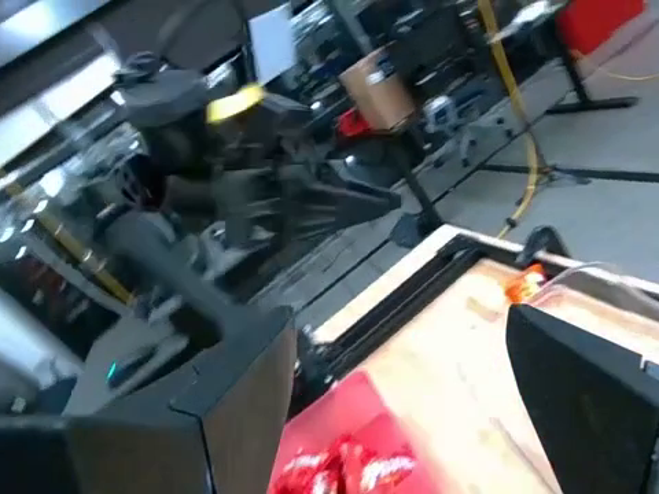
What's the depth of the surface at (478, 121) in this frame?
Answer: 3.78 metres.
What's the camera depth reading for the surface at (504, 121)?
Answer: 3.69 metres.
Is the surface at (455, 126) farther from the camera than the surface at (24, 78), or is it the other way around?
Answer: The surface at (455, 126).
